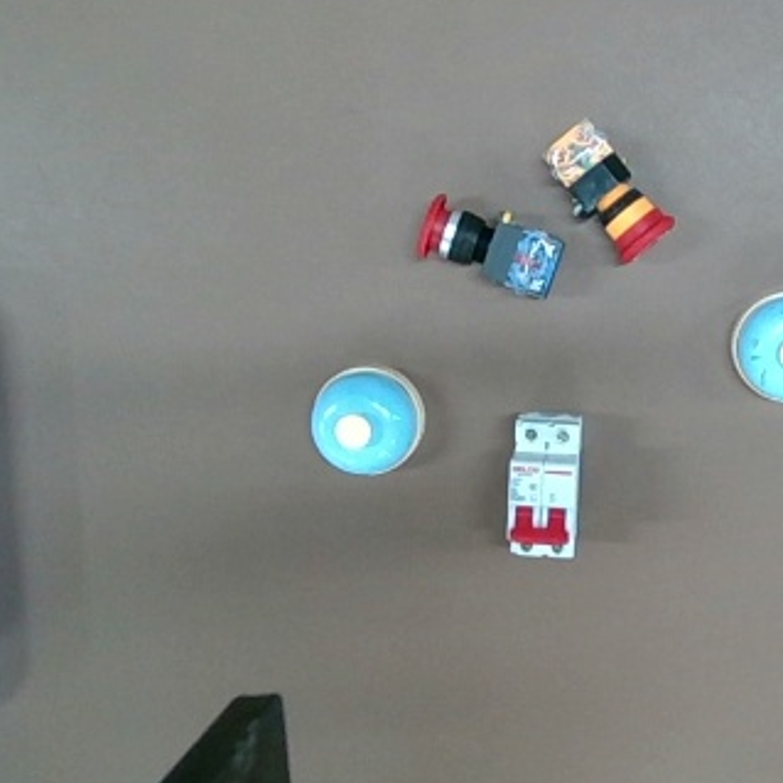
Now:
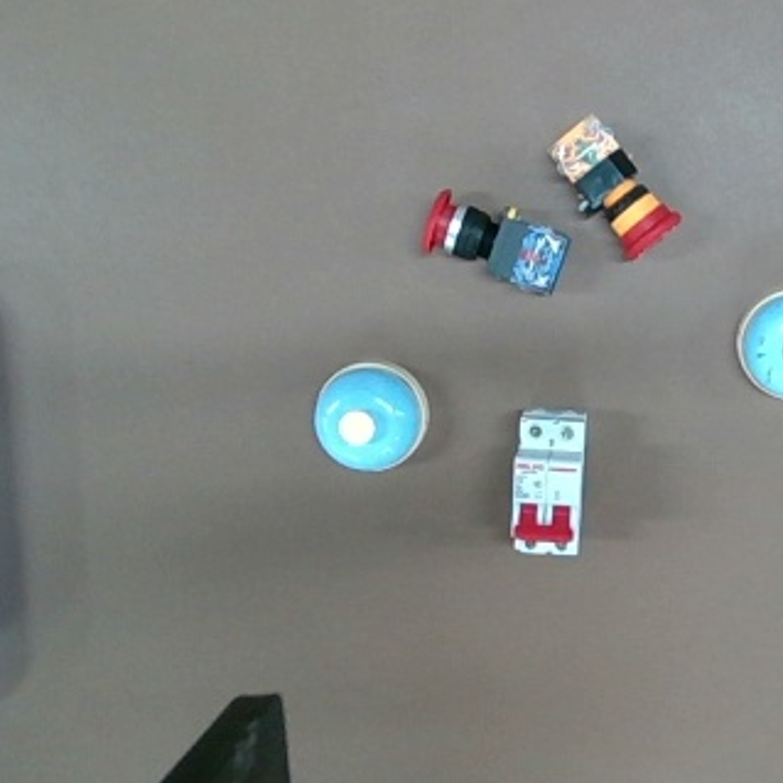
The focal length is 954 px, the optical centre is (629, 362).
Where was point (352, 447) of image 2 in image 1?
[348, 452]
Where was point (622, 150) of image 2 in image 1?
[615, 155]
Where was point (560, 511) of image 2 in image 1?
[556, 514]
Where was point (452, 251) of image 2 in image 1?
[448, 256]
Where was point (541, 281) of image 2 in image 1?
[536, 284]
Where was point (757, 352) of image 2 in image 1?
[751, 354]
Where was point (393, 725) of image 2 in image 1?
[391, 728]
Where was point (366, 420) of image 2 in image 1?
[363, 425]
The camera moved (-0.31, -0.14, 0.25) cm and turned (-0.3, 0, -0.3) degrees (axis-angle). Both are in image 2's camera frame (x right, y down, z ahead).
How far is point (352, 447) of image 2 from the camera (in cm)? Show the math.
Match in image 1: (348, 452)
Lens distortion: small
With the camera's turn undone = (348, 452) rotated by (0.3, 0, 0.3) degrees = (348, 445)
Shift in x = 348 - 352 = -4 px, too small to triangulate
Depth by eye ~ 52.4 cm
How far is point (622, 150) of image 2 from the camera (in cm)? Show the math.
Match in image 1: (615, 155)
Lens distortion: small
With the camera's turn undone = (615, 155) rotated by (0.3, 0, 0.3) degrees = (616, 150)
Shift in x = 616 - 622 = -6 px, too small to triangulate
Depth by eye ~ 51.6 cm
